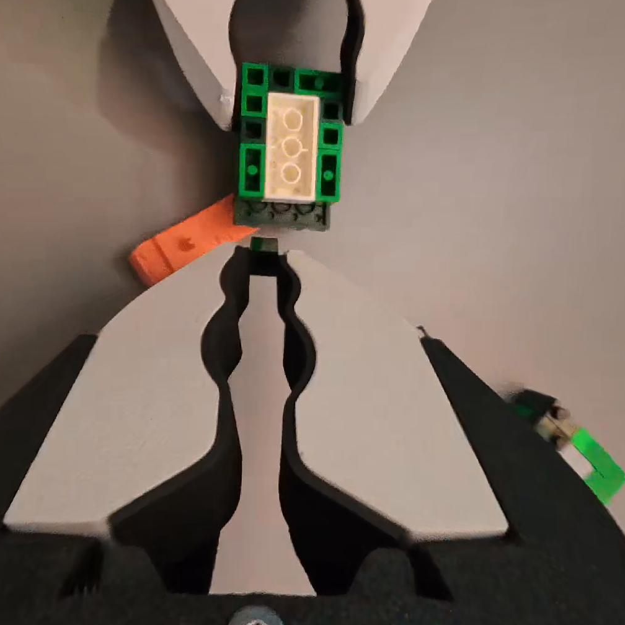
pixel 620,614 depth value (centimeters) = 6.1
depth reading for pixel 363,396 (centimeters) = 8.4
camera depth of pixel 32,36 (centimeters) = 15.4
